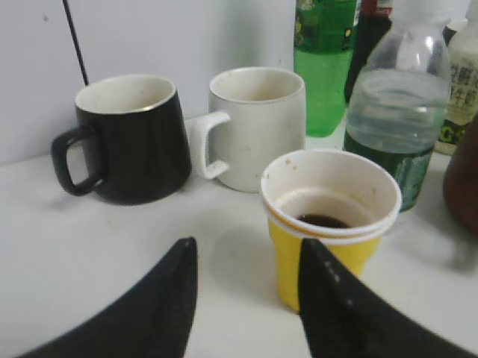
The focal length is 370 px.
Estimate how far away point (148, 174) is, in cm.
30.0
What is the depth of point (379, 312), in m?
0.08
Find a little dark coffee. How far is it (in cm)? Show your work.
Position in the image: (334, 223)
Opposite edges: (297, 216), (350, 225)
Size in the image = √((350 - 297)² + (225 - 216)²) = 54 px
Actual size ≈ 3.2 cm
Distance from the camera = focal length · actual size / size in the image = 370 · 3.2 / 54 = 21.9 cm
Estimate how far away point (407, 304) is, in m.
0.23
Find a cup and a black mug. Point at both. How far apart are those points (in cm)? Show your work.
Cup: pixel (255, 124), depth ≈ 28.8 cm
Black mug: pixel (130, 132), depth ≈ 27.7 cm
Gap across the image ≈ 9.5 cm
Depth gap = 28.8 - 27.7 = 1.1 cm
Total distance = √(gap across the image² + depth gap²) = √(9.5² + 1.1²) = 9.6 cm
